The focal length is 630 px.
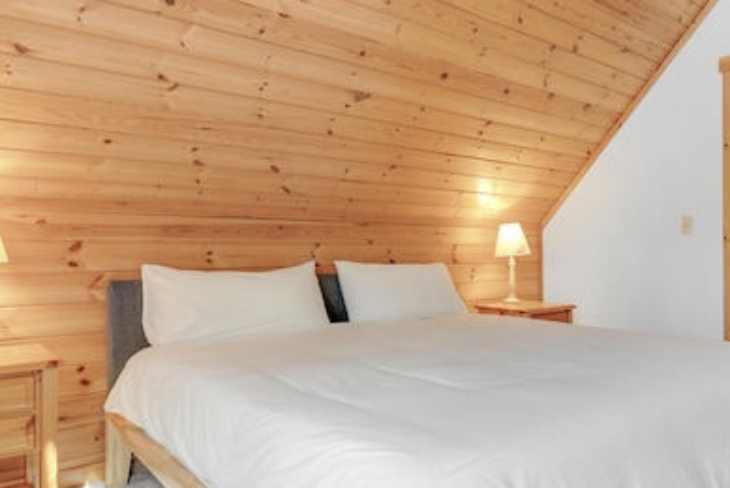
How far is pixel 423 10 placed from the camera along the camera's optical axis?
8.30 feet

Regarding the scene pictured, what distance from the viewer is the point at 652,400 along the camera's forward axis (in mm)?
1436

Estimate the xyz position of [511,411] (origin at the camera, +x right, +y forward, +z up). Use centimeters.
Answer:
(33, 135, -37)

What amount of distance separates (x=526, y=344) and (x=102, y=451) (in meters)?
1.81

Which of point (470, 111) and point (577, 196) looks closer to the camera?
point (470, 111)

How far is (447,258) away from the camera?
391 cm

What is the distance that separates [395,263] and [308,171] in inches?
34.1

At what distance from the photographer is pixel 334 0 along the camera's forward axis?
2.36 metres

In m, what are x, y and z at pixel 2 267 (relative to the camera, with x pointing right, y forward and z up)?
(-1.34, 2.57, -0.09)

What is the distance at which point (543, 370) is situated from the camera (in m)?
1.77

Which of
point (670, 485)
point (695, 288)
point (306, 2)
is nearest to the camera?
point (670, 485)

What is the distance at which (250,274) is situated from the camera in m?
2.88

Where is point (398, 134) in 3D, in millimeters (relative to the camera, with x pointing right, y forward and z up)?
(176, 3092, 534)

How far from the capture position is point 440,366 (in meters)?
1.89

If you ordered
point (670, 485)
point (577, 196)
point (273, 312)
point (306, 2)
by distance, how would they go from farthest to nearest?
point (577, 196) > point (273, 312) > point (306, 2) > point (670, 485)

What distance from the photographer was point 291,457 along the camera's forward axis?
4.36ft

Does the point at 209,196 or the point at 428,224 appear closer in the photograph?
the point at 209,196

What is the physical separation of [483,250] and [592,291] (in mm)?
767

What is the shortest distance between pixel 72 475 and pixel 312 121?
5.73ft

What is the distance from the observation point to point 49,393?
213cm

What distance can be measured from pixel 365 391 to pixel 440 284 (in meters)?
1.80

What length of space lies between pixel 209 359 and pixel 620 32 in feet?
8.38

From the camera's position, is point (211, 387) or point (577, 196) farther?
point (577, 196)
